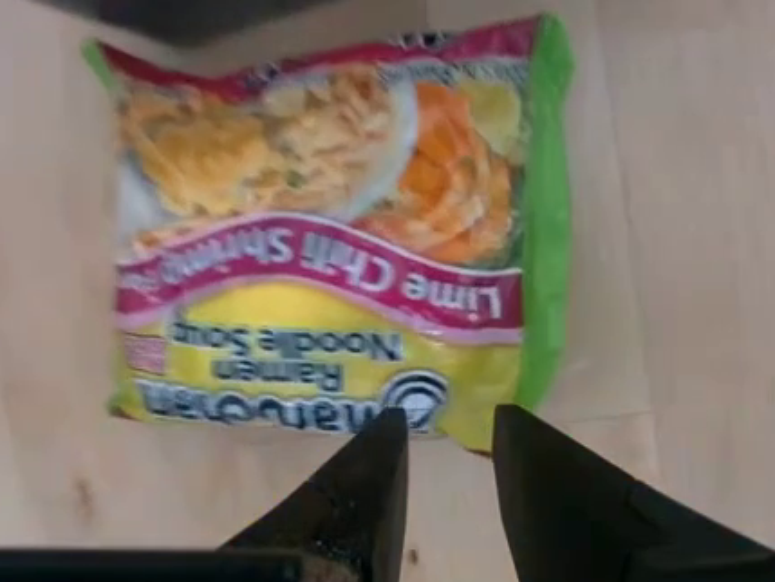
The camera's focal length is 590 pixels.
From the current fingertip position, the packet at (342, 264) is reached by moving 2.3 centimetres to the left, 1.8 centimetres up and 5.5 centimetres forward.
